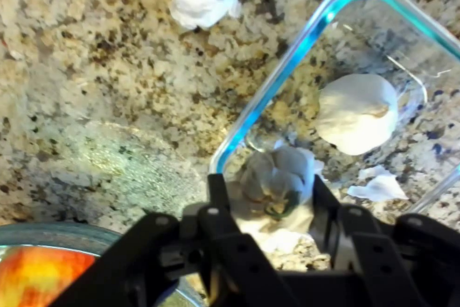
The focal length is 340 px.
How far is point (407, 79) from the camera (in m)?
0.275
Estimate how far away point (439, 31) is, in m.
0.200
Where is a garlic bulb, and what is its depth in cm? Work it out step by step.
Position in the image: (357, 117)
Edges: (356, 74), (356, 154)
Span in pixels = 154 - 74 = 80 px
Actual span ≈ 6.0 cm
Distance from the camera = focal length · actual span / span in pixels = 340 · 6.0 / 80 = 25.5 cm
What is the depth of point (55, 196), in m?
0.325
